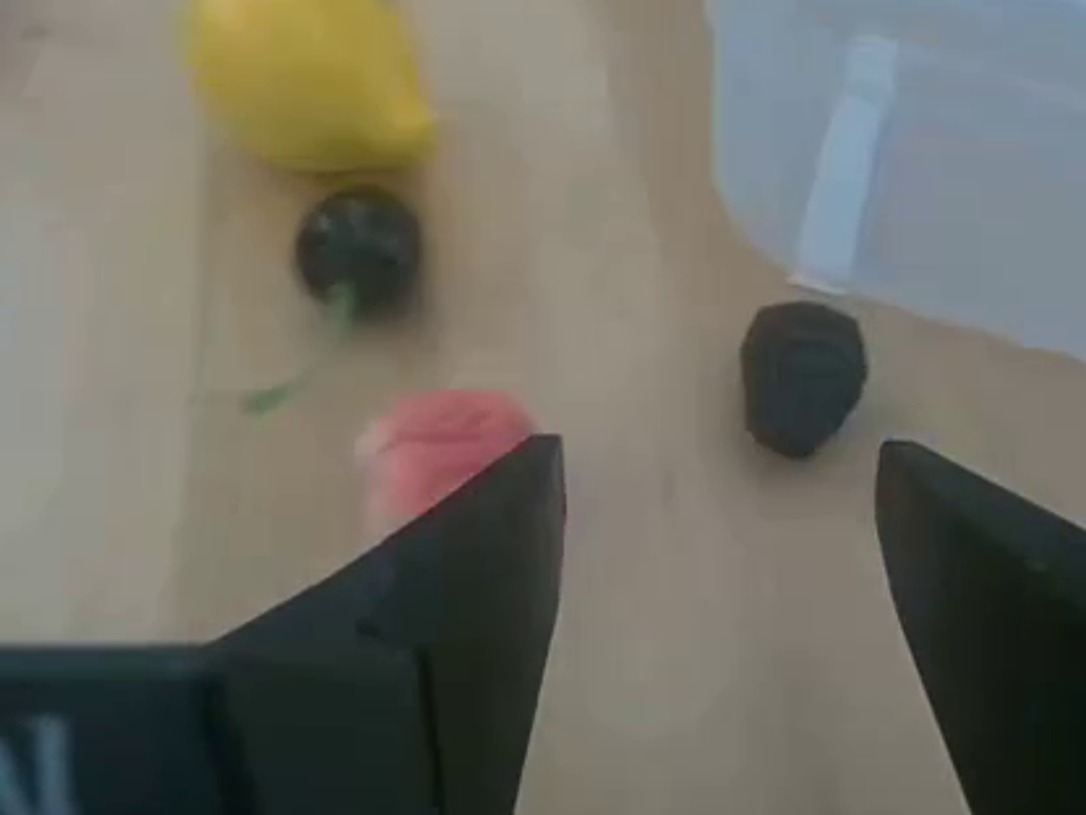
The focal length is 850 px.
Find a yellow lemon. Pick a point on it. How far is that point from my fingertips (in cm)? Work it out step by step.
Where the fingertips would meet: at (732, 503), depth ≈ 10.9 cm
Yellow lemon: at (301, 53), depth ≈ 15.2 cm
Ahead = object depth - fingertip depth = 15.2 - 10.9 = 4.3 cm
Right of the fingertips ≈ -7.4 cm
Down from the fingertips ≈ -7.4 cm
Total distance = √(ahead² + right² + down²) = √(4.3² + (-7.4)² + (-7.4)²) = 11.3 cm
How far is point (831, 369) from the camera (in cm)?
14.3
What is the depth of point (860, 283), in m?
0.173
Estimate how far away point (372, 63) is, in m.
0.162
